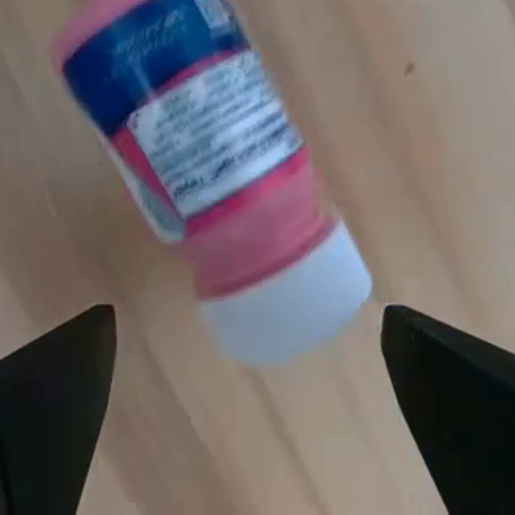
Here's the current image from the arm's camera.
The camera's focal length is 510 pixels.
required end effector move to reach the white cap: 0.2 centimeters to the right, 0.3 centimeters up and 0.3 centimeters back.
